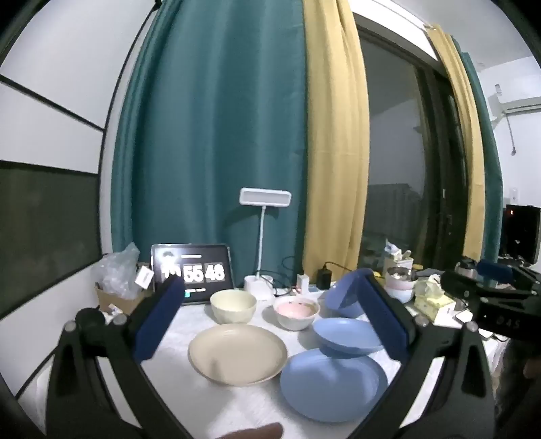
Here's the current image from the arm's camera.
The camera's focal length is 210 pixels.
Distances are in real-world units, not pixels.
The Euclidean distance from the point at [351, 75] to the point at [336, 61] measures 3 inches.
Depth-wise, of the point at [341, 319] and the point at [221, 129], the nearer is the point at [341, 319].
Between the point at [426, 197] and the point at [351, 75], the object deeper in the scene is the point at [426, 197].
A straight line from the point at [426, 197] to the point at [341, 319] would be 50 inches long.
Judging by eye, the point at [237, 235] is 26 inches from the camera.
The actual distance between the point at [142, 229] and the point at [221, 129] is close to 17 inches.
